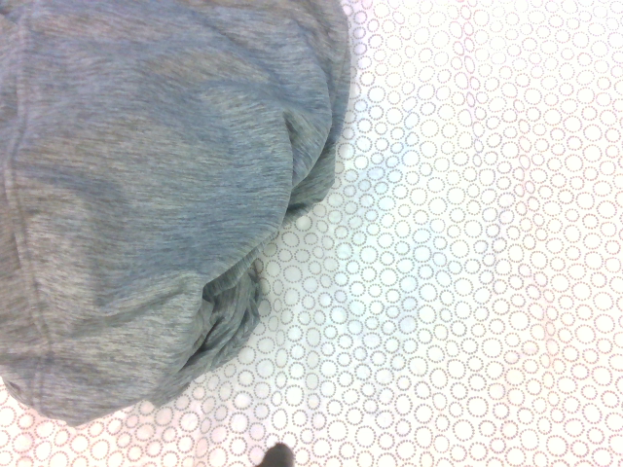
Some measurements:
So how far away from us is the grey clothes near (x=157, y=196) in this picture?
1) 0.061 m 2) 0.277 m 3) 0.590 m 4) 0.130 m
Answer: 2) 0.277 m
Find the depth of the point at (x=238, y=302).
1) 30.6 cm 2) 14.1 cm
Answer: 1) 30.6 cm
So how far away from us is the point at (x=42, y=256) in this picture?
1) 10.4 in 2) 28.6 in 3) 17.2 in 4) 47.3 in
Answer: 1) 10.4 in
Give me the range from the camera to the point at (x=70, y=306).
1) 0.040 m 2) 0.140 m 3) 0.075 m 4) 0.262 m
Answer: 4) 0.262 m
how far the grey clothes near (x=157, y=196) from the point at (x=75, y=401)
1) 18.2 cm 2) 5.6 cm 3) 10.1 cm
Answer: 3) 10.1 cm
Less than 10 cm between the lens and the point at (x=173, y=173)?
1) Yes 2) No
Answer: 2) No
